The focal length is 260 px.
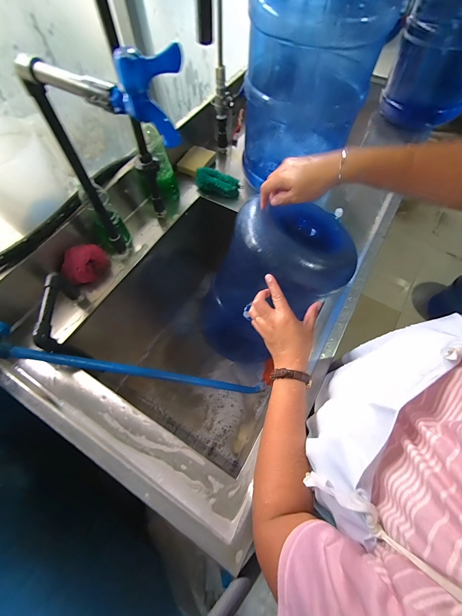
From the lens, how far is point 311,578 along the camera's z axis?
21.3cm

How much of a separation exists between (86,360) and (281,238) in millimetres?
433

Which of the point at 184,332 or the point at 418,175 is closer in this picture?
the point at 418,175

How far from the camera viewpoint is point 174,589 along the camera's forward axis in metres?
0.57

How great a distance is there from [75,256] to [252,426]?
633 millimetres

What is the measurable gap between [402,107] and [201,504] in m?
1.17

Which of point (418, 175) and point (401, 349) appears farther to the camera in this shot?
point (418, 175)

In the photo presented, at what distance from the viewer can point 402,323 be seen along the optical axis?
142.6cm

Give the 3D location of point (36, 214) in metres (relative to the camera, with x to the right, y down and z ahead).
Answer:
(-0.393, -0.189, 0.536)

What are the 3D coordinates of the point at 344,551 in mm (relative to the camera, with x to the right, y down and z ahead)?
(83, 180, 196)

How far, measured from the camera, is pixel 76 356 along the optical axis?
512 millimetres

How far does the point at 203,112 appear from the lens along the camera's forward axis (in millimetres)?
752

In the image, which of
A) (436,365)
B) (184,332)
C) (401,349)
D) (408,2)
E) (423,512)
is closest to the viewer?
(423,512)

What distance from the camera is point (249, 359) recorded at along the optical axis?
2.197 ft

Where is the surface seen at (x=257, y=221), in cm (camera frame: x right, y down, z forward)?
(4.5, -14.7, 45.4)

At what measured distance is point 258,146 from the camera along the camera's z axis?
2.212ft

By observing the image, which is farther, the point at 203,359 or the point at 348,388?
the point at 203,359

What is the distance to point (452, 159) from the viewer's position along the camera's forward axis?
1.071 feet

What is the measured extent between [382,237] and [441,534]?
24.67 inches

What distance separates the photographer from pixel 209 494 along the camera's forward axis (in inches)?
16.25

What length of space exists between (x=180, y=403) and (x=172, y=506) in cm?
39.6

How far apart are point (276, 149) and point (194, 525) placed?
0.81 m

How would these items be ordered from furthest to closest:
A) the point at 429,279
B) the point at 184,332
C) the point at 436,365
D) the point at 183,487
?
the point at 429,279 → the point at 184,332 → the point at 183,487 → the point at 436,365
